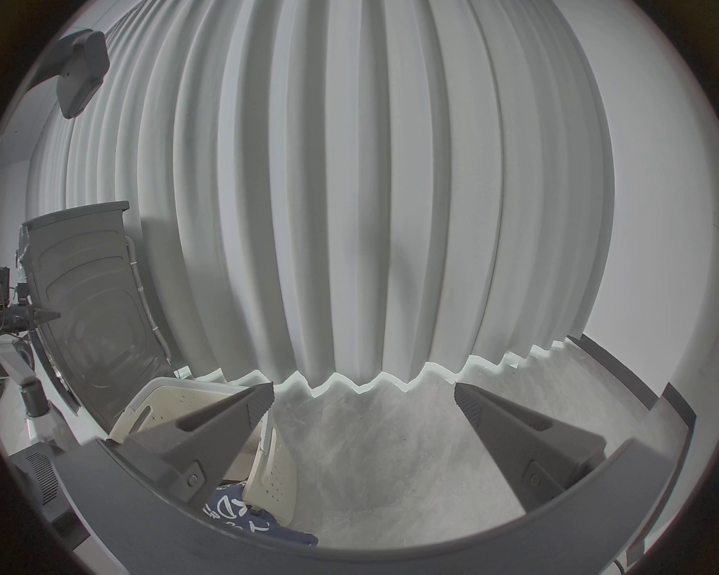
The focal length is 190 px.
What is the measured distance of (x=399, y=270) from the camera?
0.656 meters

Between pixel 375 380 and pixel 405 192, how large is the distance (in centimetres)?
75.7

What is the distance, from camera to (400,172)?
54.8 cm

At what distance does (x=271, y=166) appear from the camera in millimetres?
532

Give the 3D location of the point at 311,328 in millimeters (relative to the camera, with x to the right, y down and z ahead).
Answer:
(-170, 144, 666)

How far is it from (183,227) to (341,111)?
0.636m

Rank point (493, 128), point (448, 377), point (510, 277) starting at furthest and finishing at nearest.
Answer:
point (448, 377) > point (510, 277) > point (493, 128)

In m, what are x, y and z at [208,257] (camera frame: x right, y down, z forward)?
(-0.549, -0.107, 0.596)

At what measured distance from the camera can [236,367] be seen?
757 millimetres

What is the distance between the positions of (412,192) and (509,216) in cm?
41.8

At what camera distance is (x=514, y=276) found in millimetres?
665

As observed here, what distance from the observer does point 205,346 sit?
0.748 metres

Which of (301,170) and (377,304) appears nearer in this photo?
(301,170)

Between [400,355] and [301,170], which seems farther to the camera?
[400,355]

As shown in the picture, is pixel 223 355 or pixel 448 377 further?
pixel 448 377

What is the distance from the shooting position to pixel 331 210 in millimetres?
594

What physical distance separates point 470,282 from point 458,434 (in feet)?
1.819

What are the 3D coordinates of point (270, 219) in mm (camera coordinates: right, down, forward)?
(-296, -226, 597)

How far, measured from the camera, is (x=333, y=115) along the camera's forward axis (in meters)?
0.481

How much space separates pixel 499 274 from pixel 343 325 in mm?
661

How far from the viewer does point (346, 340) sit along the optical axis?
721mm

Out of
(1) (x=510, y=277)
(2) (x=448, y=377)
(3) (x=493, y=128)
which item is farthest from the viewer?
(2) (x=448, y=377)

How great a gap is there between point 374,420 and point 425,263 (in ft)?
1.941
